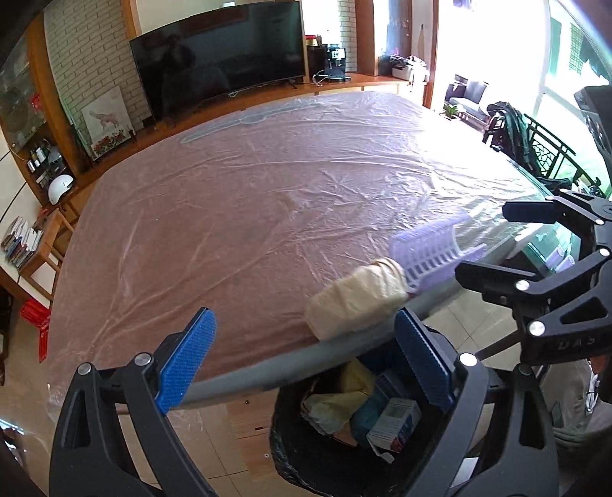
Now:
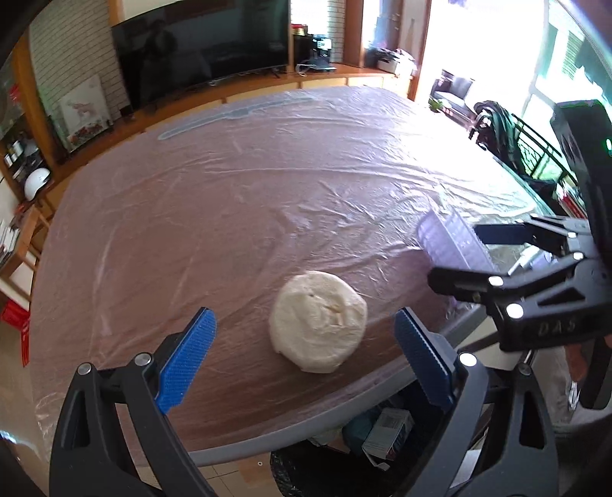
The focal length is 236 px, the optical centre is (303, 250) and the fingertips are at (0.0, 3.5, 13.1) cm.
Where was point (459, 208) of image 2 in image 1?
[451, 190]
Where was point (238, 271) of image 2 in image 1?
[245, 240]
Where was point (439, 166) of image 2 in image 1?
[437, 156]
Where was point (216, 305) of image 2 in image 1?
[226, 265]
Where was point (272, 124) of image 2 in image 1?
[282, 126]
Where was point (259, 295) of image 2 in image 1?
[261, 257]
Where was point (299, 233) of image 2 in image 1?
[300, 210]
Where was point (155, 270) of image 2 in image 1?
[175, 242]
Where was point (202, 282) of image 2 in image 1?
[215, 250]
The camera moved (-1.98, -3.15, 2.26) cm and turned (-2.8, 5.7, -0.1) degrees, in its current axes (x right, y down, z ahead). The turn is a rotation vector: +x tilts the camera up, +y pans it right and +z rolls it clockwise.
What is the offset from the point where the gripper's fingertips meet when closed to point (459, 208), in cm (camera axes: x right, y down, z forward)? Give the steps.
Match in image 1: (451, 190)
Lens distortion: large, but it has little effect on this depth
Without the rotation = (451, 190) rotated by (2.8, -5.7, 0.1) degrees = (422, 181)
Parallax in x = 422 − 459 = -37 px
Pixels from centre = 422 − 303 = 119 px
Depth = (focal length × move right − pixels from centre × move ahead) ÷ parallax = (236 × (-1.98) − 119 × 2.26) ÷ (-37) = (-467.28 − 268.94) ÷ (-37) = -736.22 ÷ (-37) = 19.9 cm
Right of the camera ≈ 15.9 cm
Down from the camera ≈ -4.3 cm
From the fingertips = (right, down, depth) − fingertips = (15.9, -4.3, 19.9) − (0.0, 3.5, 13.1) = (15.9, -7.8, 6.8) cm
Between the fingers? no
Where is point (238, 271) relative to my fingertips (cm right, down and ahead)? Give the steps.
Match in image 1: (245, 240)
Lens distortion: small
Without the rotation = (245, 240) rotated by (2.8, -5.7, 0.1) degrees = (219, 228)
Parallax in y = 228 − 271 = -43 px
Pixels from centre = 228 − 250 = -22 px
Depth = (focal length × move down − pixels from centre × move ahead) ÷ parallax = (236 × (-3.15) − (-22) × 2.26) ÷ (-43) = (-743.4 − (-49.72)) ÷ (-43) = -693.68 ÷ (-43) = 16.1 cm
Right of the camera ≈ -4.6 cm
Down from the camera ≈ 1.5 cm
From the fingertips = (right, down, depth) − fingertips = (-4.6, 1.5, 16.1) − (0.0, 3.5, 13.1) = (-4.6, -2.0, 3.0) cm
Between the fingers? no
